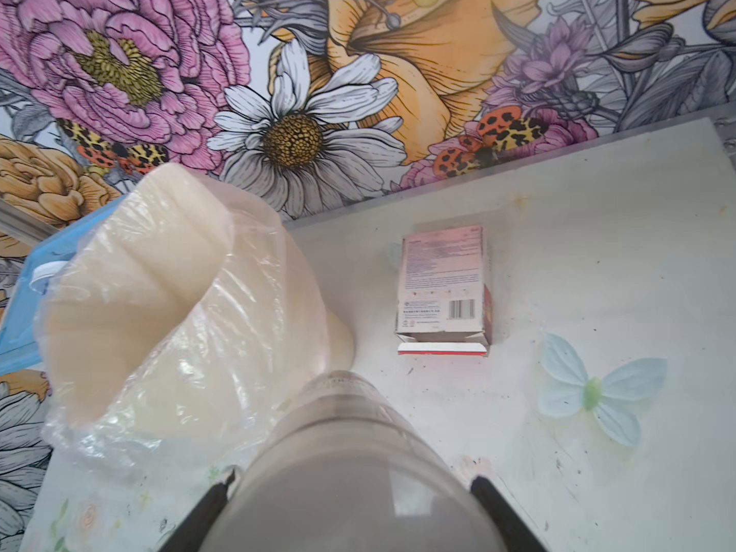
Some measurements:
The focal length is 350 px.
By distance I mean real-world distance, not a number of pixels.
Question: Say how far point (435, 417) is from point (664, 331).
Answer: around 9.5 inches

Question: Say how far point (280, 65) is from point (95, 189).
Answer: around 17.5 inches

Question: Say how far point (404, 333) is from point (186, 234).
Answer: around 11.2 inches

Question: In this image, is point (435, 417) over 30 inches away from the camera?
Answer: no

